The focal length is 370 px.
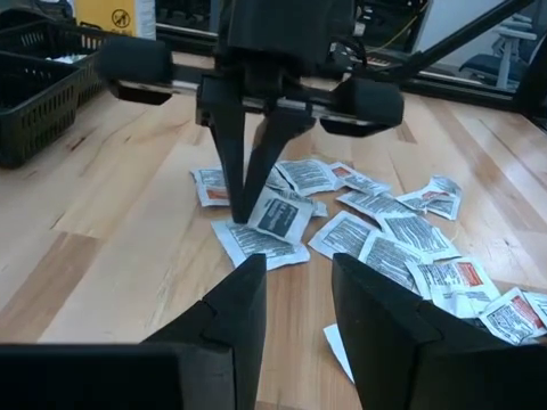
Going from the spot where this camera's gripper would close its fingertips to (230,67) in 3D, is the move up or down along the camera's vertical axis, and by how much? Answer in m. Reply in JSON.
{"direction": "up", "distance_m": 0.107}

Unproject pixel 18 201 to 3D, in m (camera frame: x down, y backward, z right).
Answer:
(-0.003, -0.251, -0.177)

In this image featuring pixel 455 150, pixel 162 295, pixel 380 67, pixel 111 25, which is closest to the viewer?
pixel 162 295

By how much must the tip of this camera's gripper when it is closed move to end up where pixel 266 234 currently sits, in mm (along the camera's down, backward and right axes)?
(1, -152, -14)

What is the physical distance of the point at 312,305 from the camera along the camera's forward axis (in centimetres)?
21.8

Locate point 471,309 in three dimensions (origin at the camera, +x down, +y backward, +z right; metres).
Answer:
(0.065, -0.229, 0.123)

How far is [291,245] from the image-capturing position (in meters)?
0.26

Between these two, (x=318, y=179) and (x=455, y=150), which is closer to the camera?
(x=318, y=179)

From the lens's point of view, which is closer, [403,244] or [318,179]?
[403,244]

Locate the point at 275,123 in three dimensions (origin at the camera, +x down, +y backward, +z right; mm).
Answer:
(-52, -239, 1)

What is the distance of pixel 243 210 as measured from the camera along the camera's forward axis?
0.835 ft

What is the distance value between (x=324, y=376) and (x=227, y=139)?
0.15 m

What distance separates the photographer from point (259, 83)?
0.746 ft

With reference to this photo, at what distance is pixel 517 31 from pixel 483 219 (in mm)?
2525

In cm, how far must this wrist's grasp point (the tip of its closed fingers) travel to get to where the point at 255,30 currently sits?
13.4

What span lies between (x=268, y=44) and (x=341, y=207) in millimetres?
156

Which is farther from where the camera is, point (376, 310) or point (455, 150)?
point (455, 150)

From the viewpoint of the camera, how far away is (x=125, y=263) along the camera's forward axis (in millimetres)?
221

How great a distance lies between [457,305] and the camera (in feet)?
0.75

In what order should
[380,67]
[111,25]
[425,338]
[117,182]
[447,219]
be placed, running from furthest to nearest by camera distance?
[380,67] > [111,25] > [447,219] > [117,182] > [425,338]

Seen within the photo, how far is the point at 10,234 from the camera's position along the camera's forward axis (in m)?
0.23

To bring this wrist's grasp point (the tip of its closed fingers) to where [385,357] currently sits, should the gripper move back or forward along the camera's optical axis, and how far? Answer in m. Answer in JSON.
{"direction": "back", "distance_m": 0.039}

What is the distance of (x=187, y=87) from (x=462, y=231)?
0.24 m

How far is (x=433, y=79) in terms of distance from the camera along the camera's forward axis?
0.64 m

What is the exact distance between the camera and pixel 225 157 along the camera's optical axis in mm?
239

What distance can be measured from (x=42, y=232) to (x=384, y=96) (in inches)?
9.24

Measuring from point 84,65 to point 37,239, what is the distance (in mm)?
200
